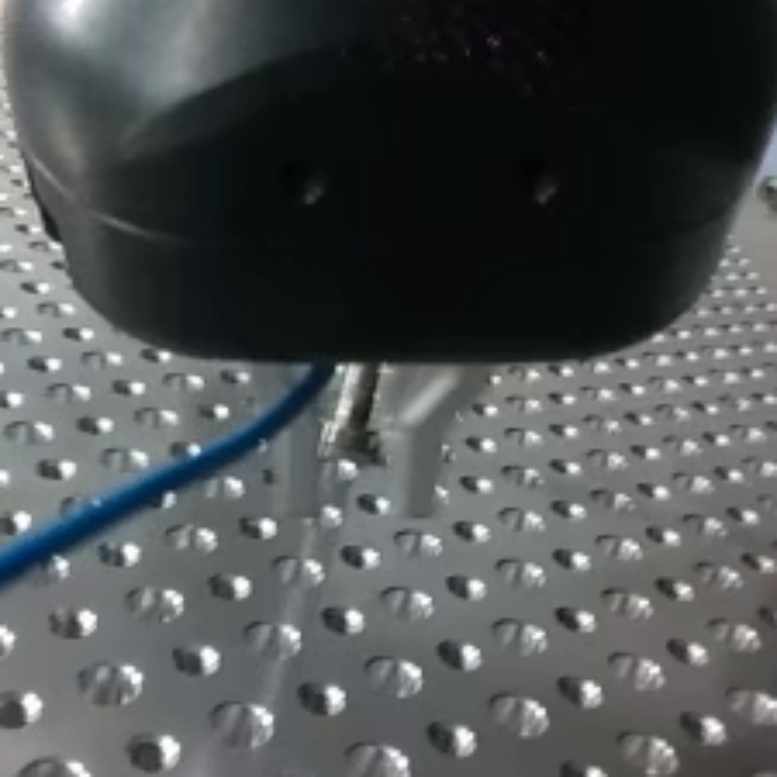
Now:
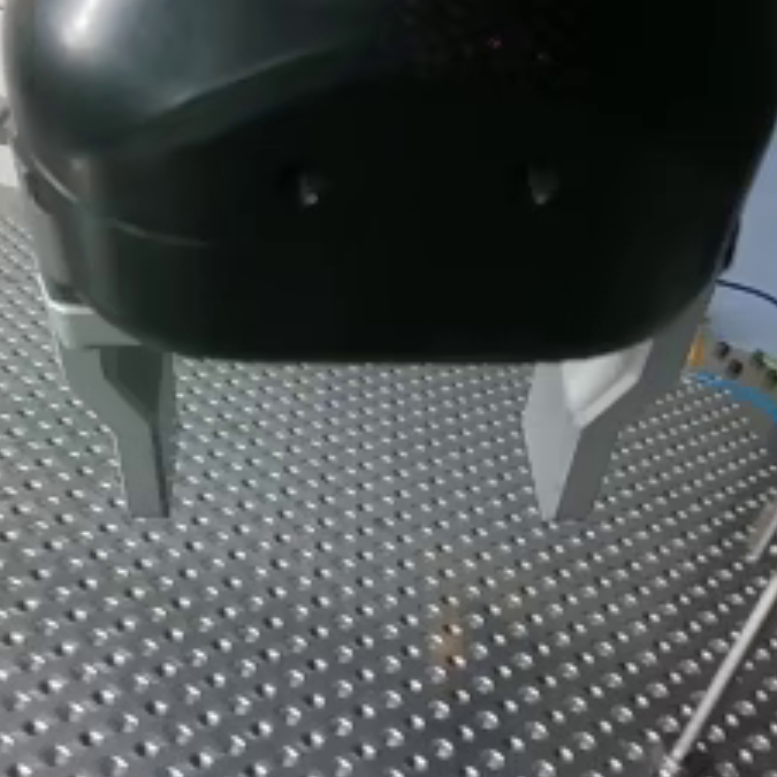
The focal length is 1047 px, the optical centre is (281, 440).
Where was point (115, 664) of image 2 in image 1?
out of view
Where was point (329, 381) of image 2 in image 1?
hidden
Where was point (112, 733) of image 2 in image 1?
out of view
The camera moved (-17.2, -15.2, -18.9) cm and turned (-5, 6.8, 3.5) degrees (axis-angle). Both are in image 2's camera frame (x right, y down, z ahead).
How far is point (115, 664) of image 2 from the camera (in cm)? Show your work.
Same point in image 1: out of view, so can't triangulate
Depth by eye ≈ 41.2 cm
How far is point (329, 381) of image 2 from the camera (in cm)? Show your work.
Same point in image 1: hidden, so can't triangulate
Depth by eye ≈ 64.1 cm
